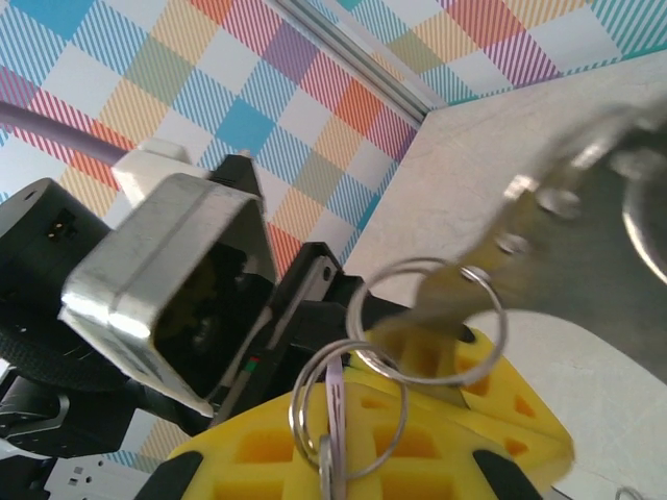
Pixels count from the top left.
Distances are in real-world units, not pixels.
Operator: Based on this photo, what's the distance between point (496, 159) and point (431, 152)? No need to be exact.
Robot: Best guess: 0.18m.
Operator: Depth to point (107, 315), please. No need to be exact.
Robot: Approximately 0.08m.
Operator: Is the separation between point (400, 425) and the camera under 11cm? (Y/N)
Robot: Y
